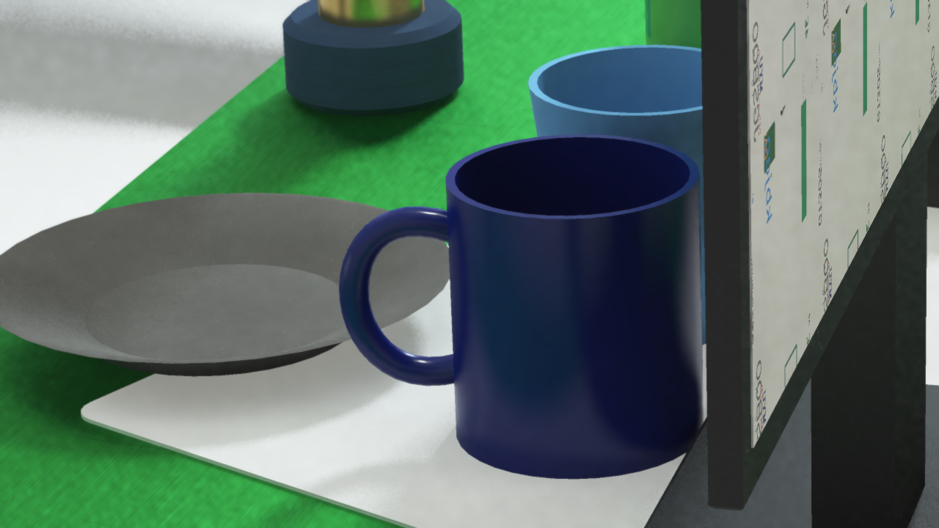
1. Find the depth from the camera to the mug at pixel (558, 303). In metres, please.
Depth: 1.16 m.
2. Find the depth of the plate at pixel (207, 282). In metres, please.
Depth: 1.35 m.
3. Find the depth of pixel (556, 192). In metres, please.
Depth: 1.23 m.
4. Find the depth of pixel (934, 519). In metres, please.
Depth: 1.12 m.
